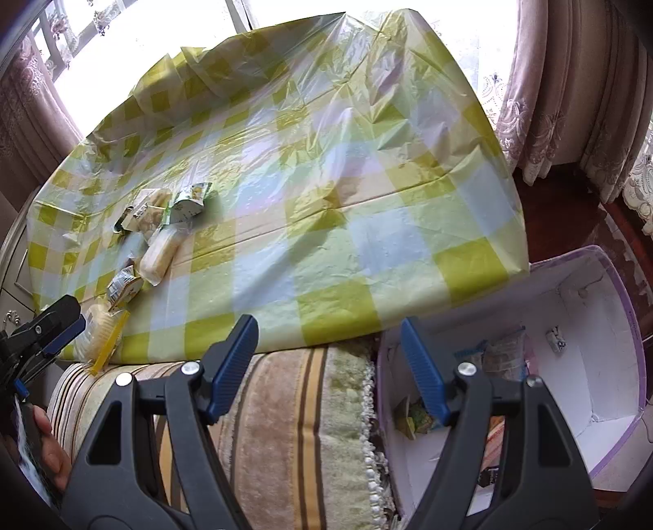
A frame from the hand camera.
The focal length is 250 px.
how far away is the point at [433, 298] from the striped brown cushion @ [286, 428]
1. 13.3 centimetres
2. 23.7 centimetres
1
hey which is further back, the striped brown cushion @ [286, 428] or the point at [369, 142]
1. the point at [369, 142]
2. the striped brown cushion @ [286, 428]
1
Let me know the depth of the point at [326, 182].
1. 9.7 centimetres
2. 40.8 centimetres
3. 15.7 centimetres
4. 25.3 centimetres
4
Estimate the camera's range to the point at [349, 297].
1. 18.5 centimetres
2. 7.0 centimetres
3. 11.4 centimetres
1
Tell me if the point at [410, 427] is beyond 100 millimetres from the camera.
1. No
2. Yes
2
